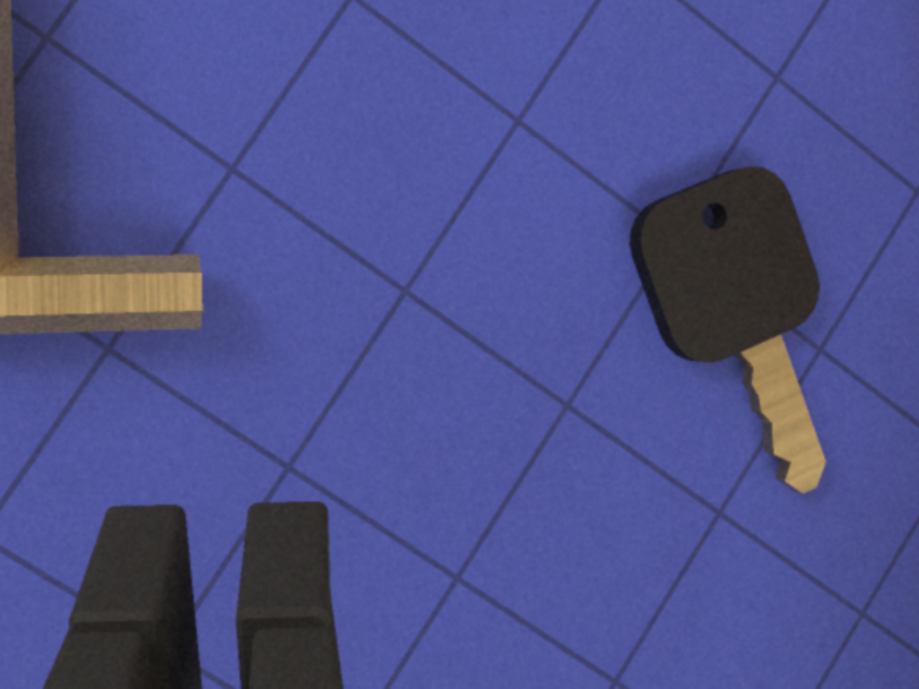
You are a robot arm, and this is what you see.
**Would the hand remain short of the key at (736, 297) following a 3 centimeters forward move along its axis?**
yep

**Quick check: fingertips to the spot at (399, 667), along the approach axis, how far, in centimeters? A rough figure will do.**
Looking down the gripper's axis, the fingertips are behind the spot at (399, 667) by 4 centimeters.

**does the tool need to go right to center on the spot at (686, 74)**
yep

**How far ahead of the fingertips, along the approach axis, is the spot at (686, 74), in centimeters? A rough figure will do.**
Counting only the direction the gripper points, the spot at (686, 74) is ahead of the jaw tips by 8 centimeters.

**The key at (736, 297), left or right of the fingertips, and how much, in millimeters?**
The lateral move that lines the hand up with the key at (736, 297) is 71 millimeters to the right.

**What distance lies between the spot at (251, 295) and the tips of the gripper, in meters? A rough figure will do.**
From the end effector fingertips to the spot at (251, 295) it is 0.06 meters.

